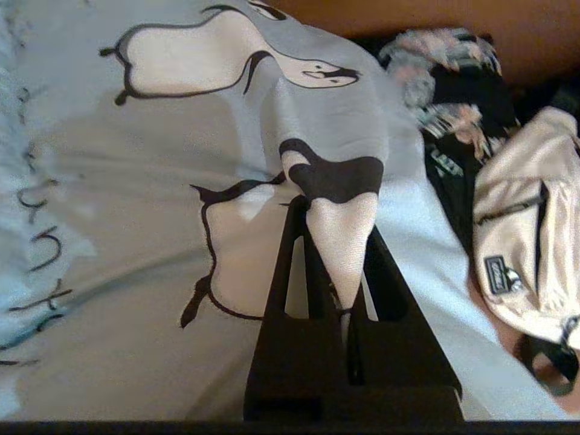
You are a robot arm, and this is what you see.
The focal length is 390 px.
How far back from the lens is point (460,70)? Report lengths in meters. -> 0.467 m
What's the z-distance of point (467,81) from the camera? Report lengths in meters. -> 0.473 m
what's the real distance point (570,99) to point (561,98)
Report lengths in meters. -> 0.011 m
